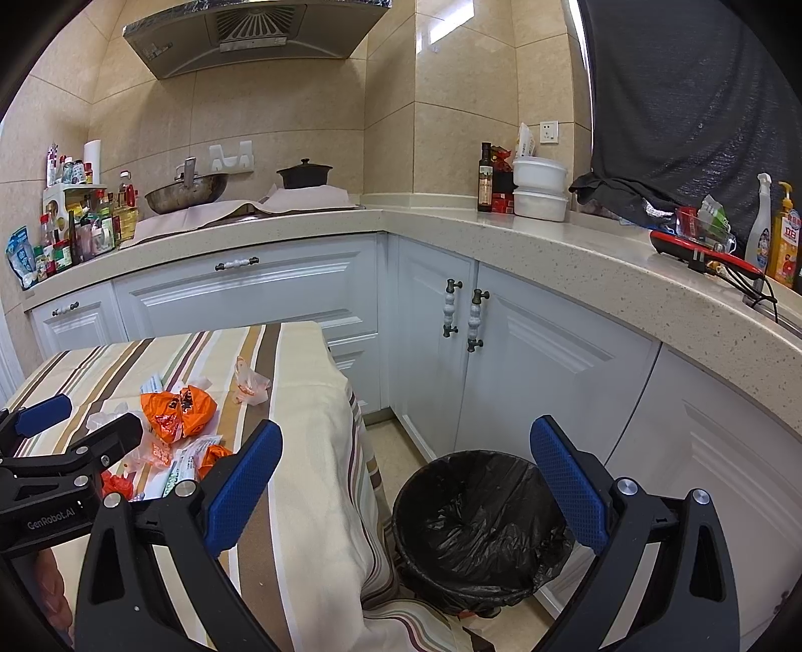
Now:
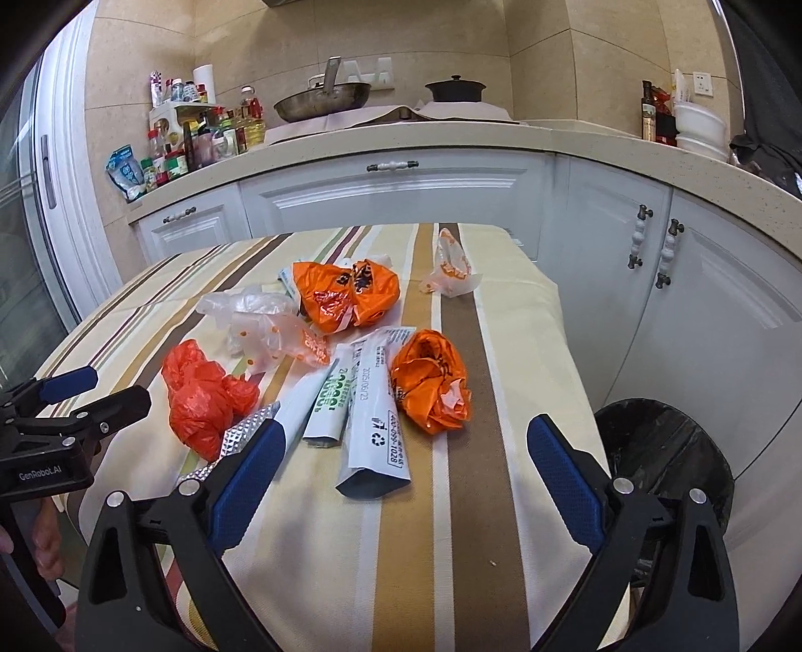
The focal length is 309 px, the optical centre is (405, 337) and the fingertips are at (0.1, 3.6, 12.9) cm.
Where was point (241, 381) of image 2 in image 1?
[122, 479]
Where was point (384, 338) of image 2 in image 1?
[196, 448]
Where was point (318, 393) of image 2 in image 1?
[165, 486]
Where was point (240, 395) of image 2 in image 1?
[122, 489]
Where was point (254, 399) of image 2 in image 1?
[131, 491]
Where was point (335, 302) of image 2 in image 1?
[169, 422]
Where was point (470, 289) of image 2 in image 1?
[264, 399]
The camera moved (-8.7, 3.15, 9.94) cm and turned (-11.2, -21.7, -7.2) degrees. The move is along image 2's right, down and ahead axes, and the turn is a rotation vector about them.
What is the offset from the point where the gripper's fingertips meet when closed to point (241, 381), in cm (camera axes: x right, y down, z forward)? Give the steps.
In image 1: (122, 479)
Lens distortion: too large to triangulate
Estimated depth ≈ 17.4 cm
Right of the camera ≈ -10.4 cm
Down from the camera ≈ 2.8 cm
Offset = (right, down, depth) - fingertips = (-10.4, 2.8, 17.4) - (0.1, 3.6, 12.9) = (-10.5, -0.8, 4.5) cm
Would the fingertips close on that exact spot? no
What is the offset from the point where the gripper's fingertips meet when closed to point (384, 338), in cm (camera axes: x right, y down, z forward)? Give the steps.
In image 1: (196, 448)
Lens distortion: too large to triangulate
Estimated depth ≈ 18.2 cm
Right of the camera = (x - centre x) × depth / focal length = (384 - 405) × 18.2 / 309 = -1.2 cm
Down from the camera = (y - centre y) × depth / focal length = (338 - 337) × 18.2 / 309 = 0.1 cm
Offset = (right, down, depth) - fingertips = (-1.2, 0.1, 18.2) - (0.1, 3.6, 12.9) = (-1.3, -3.5, 5.3) cm
Would the fingertips close on that exact spot? no
